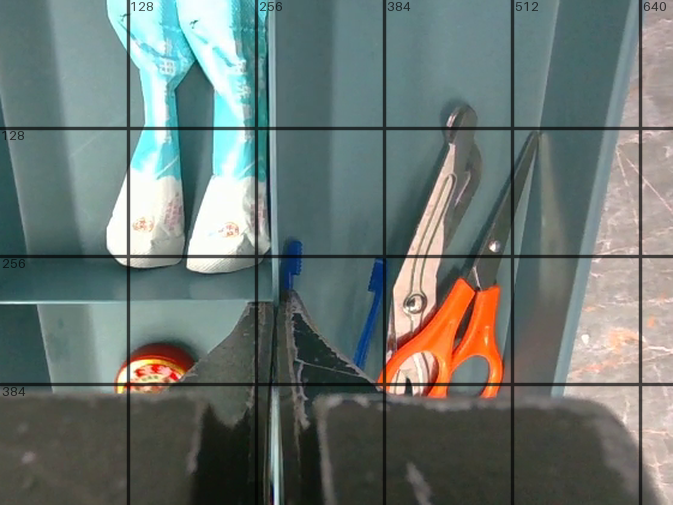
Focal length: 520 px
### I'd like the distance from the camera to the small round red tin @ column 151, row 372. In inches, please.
6.1 in

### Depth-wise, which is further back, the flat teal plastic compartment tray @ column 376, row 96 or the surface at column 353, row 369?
the flat teal plastic compartment tray @ column 376, row 96

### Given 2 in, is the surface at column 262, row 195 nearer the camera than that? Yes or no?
no

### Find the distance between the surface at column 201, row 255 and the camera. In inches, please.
5.3 in

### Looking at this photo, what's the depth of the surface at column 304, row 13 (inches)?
5.0 in

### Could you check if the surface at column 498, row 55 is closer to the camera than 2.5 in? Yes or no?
no

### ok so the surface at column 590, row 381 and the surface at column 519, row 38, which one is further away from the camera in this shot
the surface at column 590, row 381

